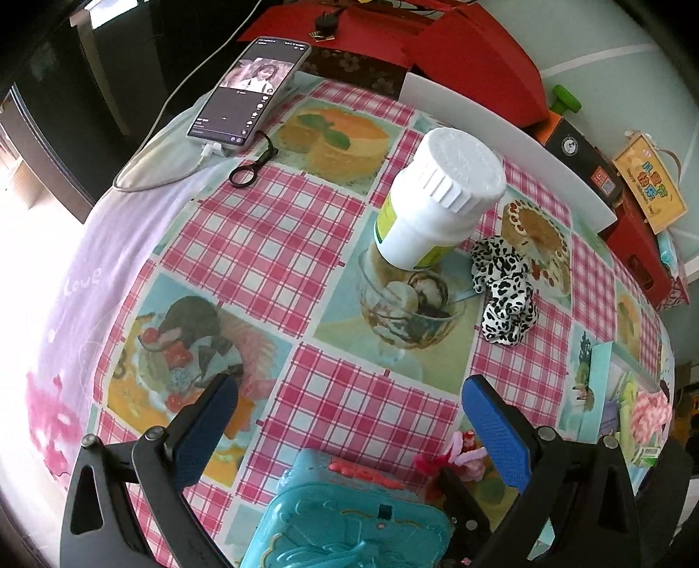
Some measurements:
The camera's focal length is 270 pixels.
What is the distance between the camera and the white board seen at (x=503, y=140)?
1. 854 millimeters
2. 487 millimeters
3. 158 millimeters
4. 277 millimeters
4. 277 millimeters
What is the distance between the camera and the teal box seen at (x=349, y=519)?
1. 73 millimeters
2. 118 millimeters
1. 73 millimeters
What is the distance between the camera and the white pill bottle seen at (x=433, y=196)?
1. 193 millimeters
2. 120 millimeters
2. 120 millimeters
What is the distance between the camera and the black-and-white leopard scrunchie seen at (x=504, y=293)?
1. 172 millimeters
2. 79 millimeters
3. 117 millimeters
1. 172 millimeters
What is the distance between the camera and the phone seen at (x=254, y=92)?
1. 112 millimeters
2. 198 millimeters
2. 198 millimeters
